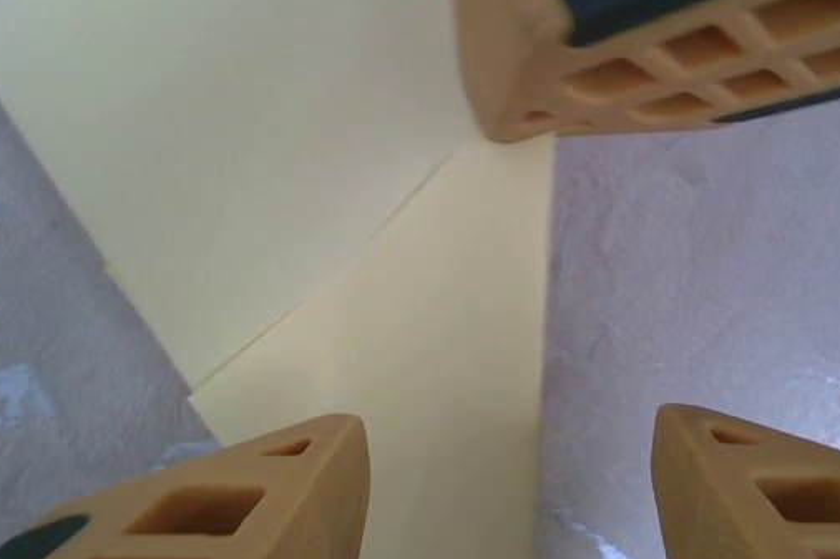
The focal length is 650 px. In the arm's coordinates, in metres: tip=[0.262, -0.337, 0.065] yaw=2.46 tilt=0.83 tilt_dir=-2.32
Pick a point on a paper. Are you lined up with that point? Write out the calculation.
Paper: at (424, 344)
Where the gripper would land if lowered vertically: (487, 441)
Error right in the picture: about -0.015 m
Error up in the picture: about 0.020 m
Picture right, in the arm's axes = (cos(yaw), sin(yaw)) = (cos(2.46), sin(2.46)) = (-0.777, 0.630)
Picture up, in the arm's axes = (-sin(yaw), cos(yaw)) = (-0.630, -0.777)
Move = error right * picture right + error up * picture up = -0.015 * (-0.777, 0.630) + 0.020 * (-0.630, -0.777) = (-0.001, -0.025) m
Goal = tip + move = (0.262, -0.337) + (-0.001, -0.025) = (0.261, -0.362) m
Length of the move = sqrt((-0.001)^2 + (-0.025)^2) = 0.025 m
Lined up (within 0.02 m)? 0.025 >= 0.02, so no
